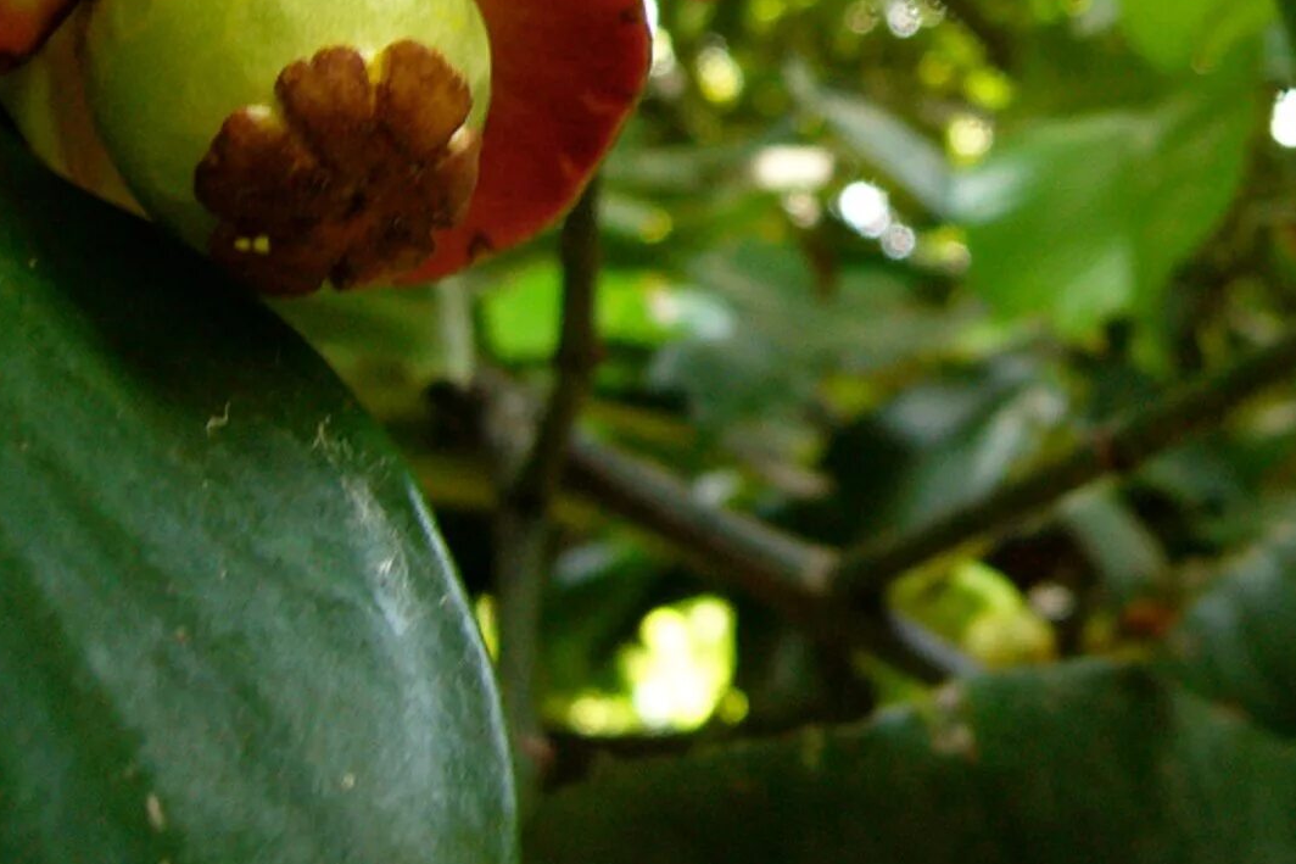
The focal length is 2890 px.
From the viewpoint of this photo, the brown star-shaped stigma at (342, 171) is 19cm away.
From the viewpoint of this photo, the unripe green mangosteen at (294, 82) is 19cm away.
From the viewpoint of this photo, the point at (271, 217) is 19cm away.
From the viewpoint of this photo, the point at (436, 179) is 19cm away.
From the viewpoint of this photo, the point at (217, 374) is 19cm away.
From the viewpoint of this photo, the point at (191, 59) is 19cm away.
